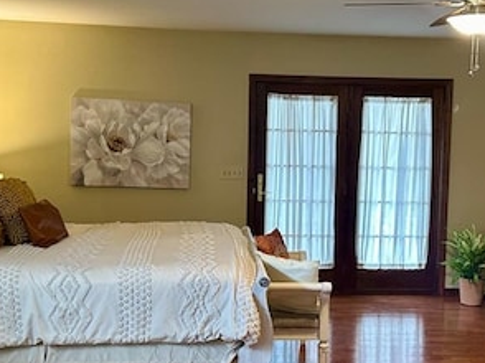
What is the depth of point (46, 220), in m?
4.332
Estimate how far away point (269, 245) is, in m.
4.672
